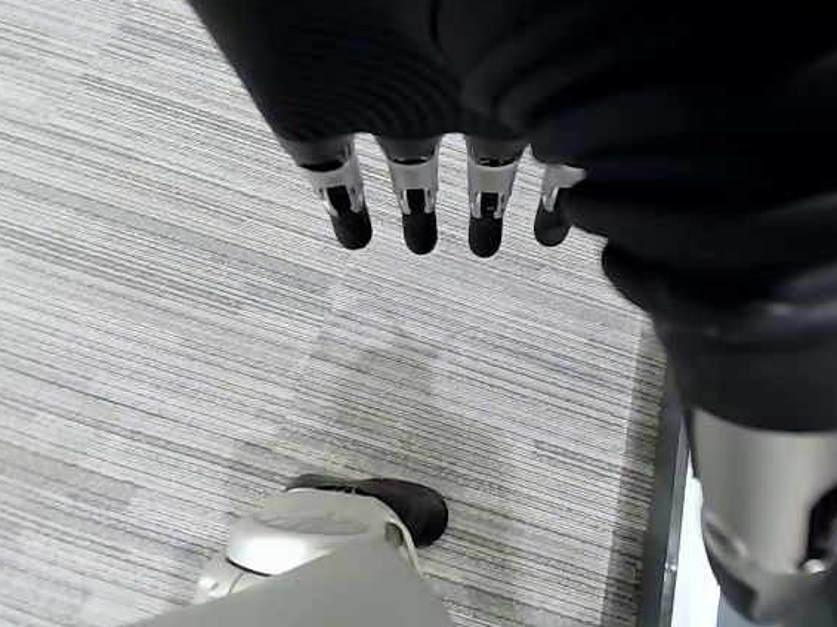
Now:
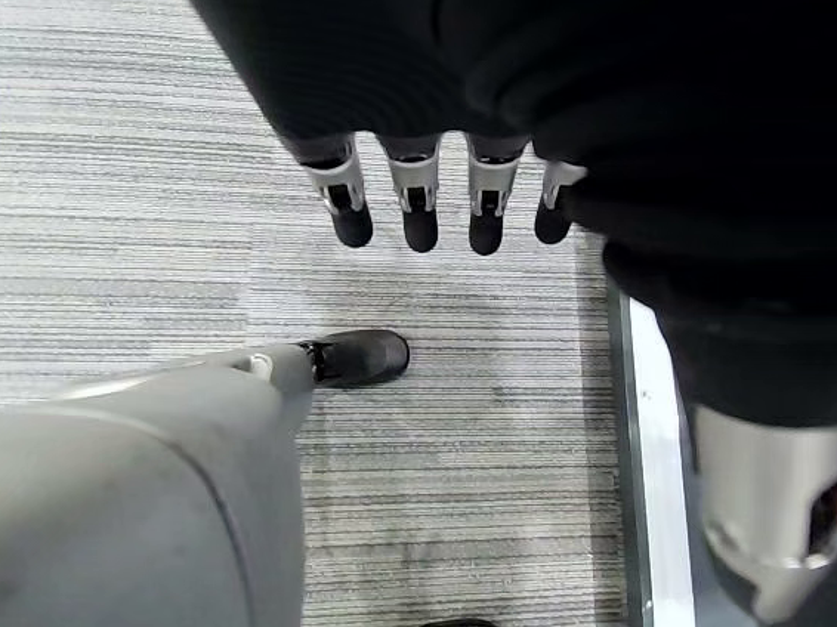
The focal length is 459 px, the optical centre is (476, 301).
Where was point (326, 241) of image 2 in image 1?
[420, 260]
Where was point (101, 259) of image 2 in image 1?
[231, 222]
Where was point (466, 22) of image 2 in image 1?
on the gripper
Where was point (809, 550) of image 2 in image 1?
on the gripper
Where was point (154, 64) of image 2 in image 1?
hidden
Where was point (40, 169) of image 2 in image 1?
[210, 139]
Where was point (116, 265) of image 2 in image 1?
[241, 230]
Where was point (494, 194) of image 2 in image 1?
on the gripper
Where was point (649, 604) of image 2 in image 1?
out of view
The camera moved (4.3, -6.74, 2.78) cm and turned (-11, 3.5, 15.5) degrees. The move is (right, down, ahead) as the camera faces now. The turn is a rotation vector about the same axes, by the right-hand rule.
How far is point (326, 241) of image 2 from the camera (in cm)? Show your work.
In image 1: (420, 260)
Lens distortion: small
Without the rotation = (420, 260) rotated by (11, -3.5, -15.5) degrees = (368, 190)
Disparity in y = 190 - 241 = -51 px
Pixels from centre = 190 - 301 = -111 px
Depth = (focal length * move down - pixels from centre * move ahead) / disparity = (459 * (-6.74) - (-111) * 2.78) / (-51) = (-3093.66 - (-308.58)) / (-51) = -2785.08 / (-51) = 54.6 cm
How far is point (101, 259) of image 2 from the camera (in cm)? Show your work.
In image 1: (231, 222)
Lens distortion: small
Without the rotation = (231, 222) rotated by (11, -3.5, -15.5) degrees = (158, 203)
Disparity in x = 158 - 101 = 57 px
Pixels from centre = 158 - 476 = -318 px
Depth = (focal length * move right - pixels from centre * move ahead) / disparity = (459 * 4.3 - (-318) * 2.78) / 57 = (1973.7 - (-884.04)) / 57 = 2857.74 / 57 = 50.1 cm
